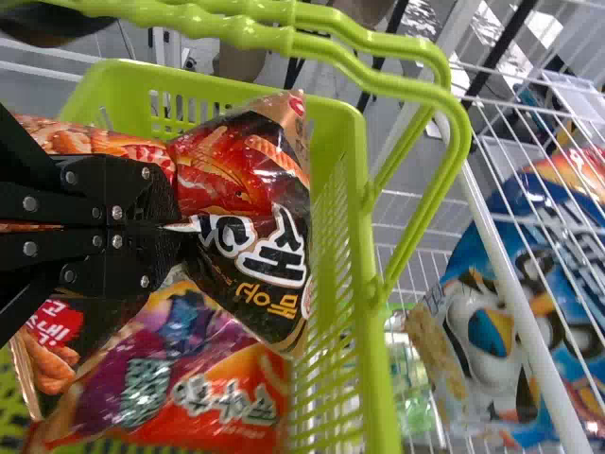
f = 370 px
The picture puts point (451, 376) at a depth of 0.44 m.
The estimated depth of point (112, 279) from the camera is 0.13 m.
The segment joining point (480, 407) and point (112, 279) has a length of 0.41 m.
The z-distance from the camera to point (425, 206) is 0.19 m.
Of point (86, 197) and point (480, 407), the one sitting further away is point (480, 407).
